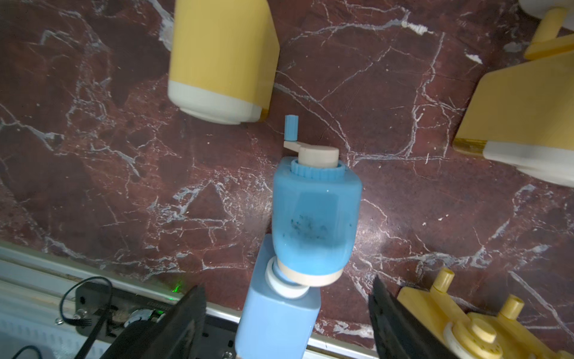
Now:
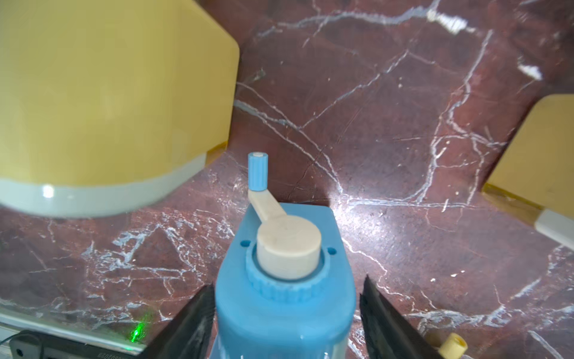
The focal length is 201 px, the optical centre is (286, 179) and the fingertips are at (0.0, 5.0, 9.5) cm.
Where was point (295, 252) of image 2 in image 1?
[324, 150]
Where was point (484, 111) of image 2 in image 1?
[446, 86]
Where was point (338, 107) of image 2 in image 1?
[345, 86]
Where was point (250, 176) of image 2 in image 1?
[285, 130]
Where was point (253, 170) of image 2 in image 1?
[288, 126]
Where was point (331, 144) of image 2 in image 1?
[340, 113]
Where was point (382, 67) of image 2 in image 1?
[374, 58]
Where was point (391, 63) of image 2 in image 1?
[380, 55]
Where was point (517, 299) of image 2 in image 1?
[494, 240]
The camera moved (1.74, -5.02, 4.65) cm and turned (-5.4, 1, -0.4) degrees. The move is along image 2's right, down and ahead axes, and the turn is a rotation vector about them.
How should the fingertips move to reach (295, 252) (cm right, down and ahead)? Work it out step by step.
Same point in image 1: (324, 150)
Lens distortion: small
Without the rotation = (324, 150) rotated by (5.4, -1, 0.4) degrees = (321, 131)
Parallax in y = 131 - 252 = -121 px
Pixels from centre = 131 - 179 = -48 px
Depth = (focal length * move down - pixels from centre * move ahead) / parallax = (201 * (-5.02) - (-48) * 4.65) / (-121) = (-1009.02 - (-223.2)) / (-121) = -785.82 / (-121) = 6.5 cm
Right of the camera ~ 0.3 cm
Down from the camera ~ 2.2 cm
From the fingertips = (right, down, depth) - fingertips = (0.3, 2.2, 6.5) - (0.0, 5.0, 9.5) = (0.3, -2.8, -3.0) cm
If I closed now, would that point be between the fingertips? no
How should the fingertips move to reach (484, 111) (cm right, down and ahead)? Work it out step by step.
Same point in image 1: (446, 86)
Lens distortion: small, but non-square pixels can throw off triangulation
Estimated depth ~ 11.4 cm
Right of the camera ~ 11.2 cm
Down from the camera ~ -3.6 cm
From the fingertips = (right, down, depth) - fingertips = (11.2, -3.6, 11.4) - (0.0, 5.0, 9.5) = (11.2, -8.6, 1.9) cm
If I closed now, would that point be between the fingertips? no
